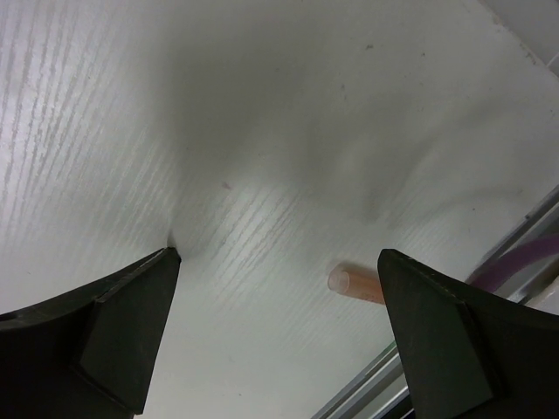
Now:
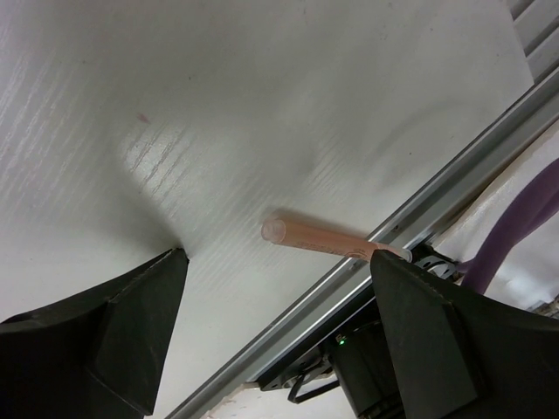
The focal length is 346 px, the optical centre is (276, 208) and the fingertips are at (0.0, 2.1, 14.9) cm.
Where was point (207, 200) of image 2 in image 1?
[278, 251]
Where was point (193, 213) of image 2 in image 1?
[266, 263]
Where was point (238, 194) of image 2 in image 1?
[306, 245]
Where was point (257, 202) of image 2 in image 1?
[322, 254]
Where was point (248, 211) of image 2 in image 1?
[315, 263]
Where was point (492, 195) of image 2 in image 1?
out of view
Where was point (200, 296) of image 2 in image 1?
[275, 344]
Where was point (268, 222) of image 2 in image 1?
[333, 273]
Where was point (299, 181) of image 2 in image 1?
[361, 233]
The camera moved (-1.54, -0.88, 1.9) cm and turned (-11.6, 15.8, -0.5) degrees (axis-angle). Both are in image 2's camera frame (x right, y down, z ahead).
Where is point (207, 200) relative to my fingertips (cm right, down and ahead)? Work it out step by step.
Same point in image 1: (278, 251)
Lens distortion: small
Corrected for the turn = (278, 251) rotated by (11.6, -15.8, 0.5) degrees = (180, 180)
Disparity in x = 180 - 207 = -27 px
Pixels from centre = 180 - 276 = -96 px
Depth = (focal length · move right - pixels from centre · move ahead) / disparity = (346 · (-1.54) - (-96) · 1.9) / (-27) = (-532.84 - (-182.4)) / (-27) = -350.44 / (-27) = 13.0 cm
Right of the camera = (x - centre x) · depth / focal length = (207 - 276) · 13.0 / 346 = -2.6 cm
Down from the camera = (y - centre y) · depth / focal length = (200 - 208) · 13.0 / 346 = -0.3 cm
Offset = (right, down, depth) - fingertips = (-2.6, -0.3, 13.0) - (0.0, 2.1, 14.9) = (-2.6, -2.4, -1.9) cm
Would closing now pinch that exact spot? no
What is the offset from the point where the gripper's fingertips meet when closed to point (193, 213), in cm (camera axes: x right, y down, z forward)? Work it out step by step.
Same point in image 1: (266, 263)
Lens distortion: small
Corrected for the turn = (266, 263) rotated by (11.6, -15.8, 0.5) degrees = (167, 192)
Disparity in x = 167 - 193 = -26 px
Pixels from centre = 167 - 276 = -109 px
Depth = (focal length · move right - pixels from centre · move ahead) / disparity = (346 · (-1.54) - (-109) · 1.9) / (-26) = (-532.84 - (-207.1)) / (-26) = -325.74 / (-26) = 12.5 cm
Right of the camera = (x - centre x) · depth / focal length = (193 - 276) · 12.5 / 346 = -3.0 cm
Down from the camera = (y - centre y) · depth / focal length = (213 - 208) · 12.5 / 346 = 0.2 cm
Offset = (right, down, depth) - fingertips = (-3.0, 0.2, 12.5) - (0.0, 2.1, 14.9) = (-3.0, -1.9, -2.4) cm
Would closing now pinch that exact spot? no
